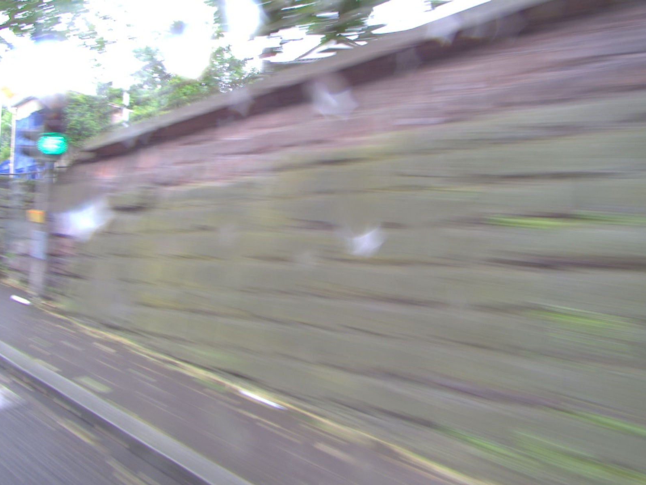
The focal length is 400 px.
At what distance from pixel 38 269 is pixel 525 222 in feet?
23.1

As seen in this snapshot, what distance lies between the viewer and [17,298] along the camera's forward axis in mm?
6403

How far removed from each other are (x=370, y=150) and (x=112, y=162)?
425 cm

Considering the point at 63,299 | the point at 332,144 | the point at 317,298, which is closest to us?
the point at 317,298

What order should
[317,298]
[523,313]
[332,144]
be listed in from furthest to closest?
1. [332,144]
2. [317,298]
3. [523,313]

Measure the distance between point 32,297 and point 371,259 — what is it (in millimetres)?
6194

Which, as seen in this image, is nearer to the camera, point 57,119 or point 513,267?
point 513,267

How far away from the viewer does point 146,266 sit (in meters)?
4.84

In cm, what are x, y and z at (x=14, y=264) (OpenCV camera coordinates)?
(-591, 40, 758)

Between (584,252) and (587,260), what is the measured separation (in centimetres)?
6

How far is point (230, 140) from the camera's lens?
4.64 metres

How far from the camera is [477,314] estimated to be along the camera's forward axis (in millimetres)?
2811

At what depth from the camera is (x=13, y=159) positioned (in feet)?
99.1

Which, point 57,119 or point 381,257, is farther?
point 57,119

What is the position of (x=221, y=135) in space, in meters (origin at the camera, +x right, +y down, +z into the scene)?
(-1.20, -1.21, 4.72)

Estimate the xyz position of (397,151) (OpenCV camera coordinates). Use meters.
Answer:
(0.64, -0.74, 3.41)

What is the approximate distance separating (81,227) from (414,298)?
5.08 meters

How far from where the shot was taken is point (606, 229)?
2535 mm

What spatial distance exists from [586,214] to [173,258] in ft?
13.3

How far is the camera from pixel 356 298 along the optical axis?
3299 millimetres

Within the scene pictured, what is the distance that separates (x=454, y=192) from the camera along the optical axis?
3.11 meters

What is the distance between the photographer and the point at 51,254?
6.73m

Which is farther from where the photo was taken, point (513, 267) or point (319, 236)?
point (319, 236)
